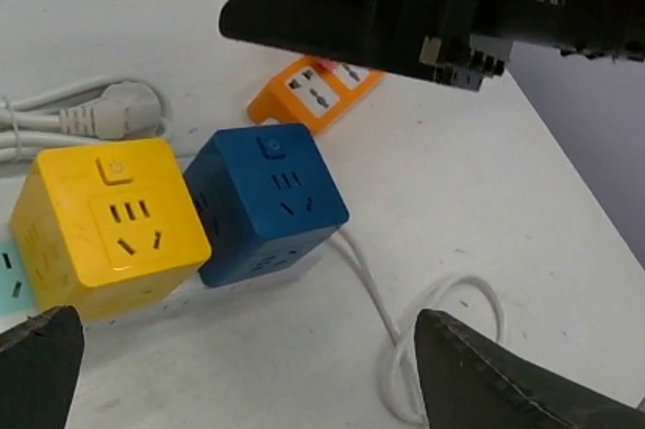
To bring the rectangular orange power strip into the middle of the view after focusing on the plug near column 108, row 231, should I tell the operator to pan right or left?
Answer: right
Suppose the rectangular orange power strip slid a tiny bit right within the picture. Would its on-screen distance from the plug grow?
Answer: yes
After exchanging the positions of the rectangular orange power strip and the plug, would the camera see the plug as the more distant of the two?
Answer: yes
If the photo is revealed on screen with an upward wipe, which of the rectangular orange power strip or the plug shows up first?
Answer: the plug
